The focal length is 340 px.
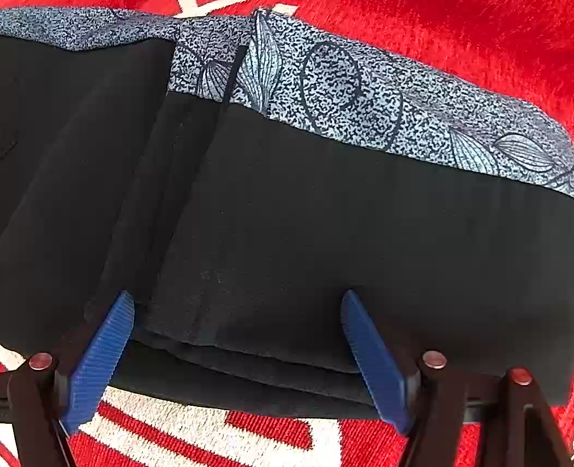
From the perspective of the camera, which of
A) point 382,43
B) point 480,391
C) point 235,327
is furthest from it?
point 382,43

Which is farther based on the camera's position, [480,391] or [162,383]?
[162,383]

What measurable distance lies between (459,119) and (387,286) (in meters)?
0.088

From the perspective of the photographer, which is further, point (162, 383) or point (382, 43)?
point (382, 43)

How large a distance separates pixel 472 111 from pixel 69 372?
0.624ft

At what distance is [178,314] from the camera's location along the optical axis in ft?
0.371

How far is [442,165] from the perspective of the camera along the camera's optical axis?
136 mm

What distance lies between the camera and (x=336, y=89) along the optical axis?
13.3cm

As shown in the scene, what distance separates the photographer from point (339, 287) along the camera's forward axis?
120 mm

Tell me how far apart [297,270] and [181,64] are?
0.109 metres

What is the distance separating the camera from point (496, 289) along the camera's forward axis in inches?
4.84

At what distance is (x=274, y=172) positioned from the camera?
127mm

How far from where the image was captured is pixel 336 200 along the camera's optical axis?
127 millimetres

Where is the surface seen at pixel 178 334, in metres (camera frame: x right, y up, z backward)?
(-0.038, -0.036, -0.112)

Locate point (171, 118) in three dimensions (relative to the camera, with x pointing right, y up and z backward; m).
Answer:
(-0.050, 0.050, -0.135)

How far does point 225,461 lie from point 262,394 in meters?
0.049

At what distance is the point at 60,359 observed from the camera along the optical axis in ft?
0.223

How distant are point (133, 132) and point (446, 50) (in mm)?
196

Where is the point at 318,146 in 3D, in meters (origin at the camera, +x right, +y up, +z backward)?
(0.013, 0.035, -0.132)

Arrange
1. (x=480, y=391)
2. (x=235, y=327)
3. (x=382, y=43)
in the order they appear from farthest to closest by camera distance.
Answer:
1. (x=382, y=43)
2. (x=235, y=327)
3. (x=480, y=391)

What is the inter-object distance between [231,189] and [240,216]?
1.1 cm

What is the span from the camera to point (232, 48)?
0.459 ft

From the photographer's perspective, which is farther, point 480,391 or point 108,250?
point 108,250
